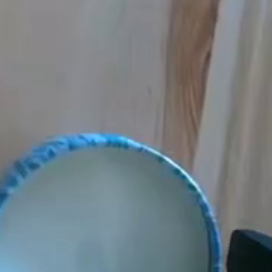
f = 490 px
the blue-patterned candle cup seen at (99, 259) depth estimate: 4.7 inches.
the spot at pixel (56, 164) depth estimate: 4.6 inches.
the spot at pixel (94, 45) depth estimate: 6.1 inches.
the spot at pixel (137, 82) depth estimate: 6.2 inches.
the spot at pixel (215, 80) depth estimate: 6.5 inches.
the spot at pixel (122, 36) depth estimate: 6.2 inches.
